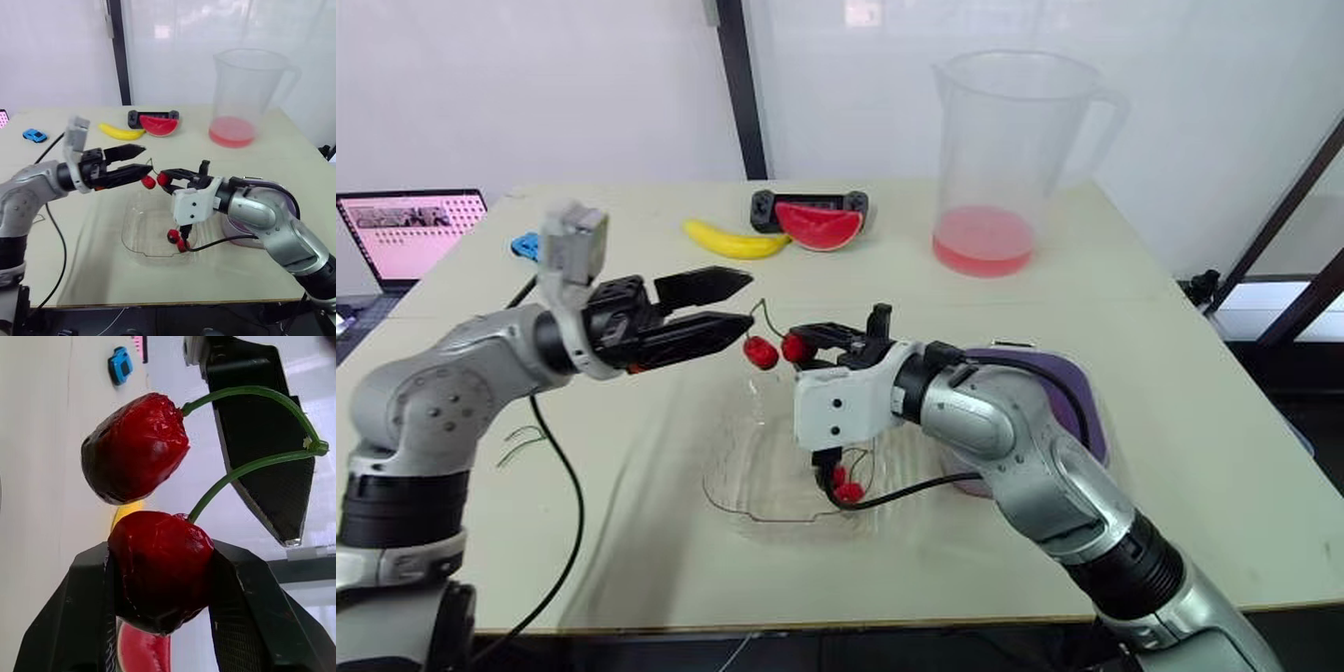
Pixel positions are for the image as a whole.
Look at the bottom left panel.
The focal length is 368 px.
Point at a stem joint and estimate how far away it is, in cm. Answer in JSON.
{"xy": [321, 447], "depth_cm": 11.8}
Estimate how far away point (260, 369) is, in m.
0.140
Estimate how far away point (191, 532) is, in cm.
9.0
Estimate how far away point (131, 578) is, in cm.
8.6
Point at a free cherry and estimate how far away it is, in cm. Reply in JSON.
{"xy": [134, 450], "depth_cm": 8.5}
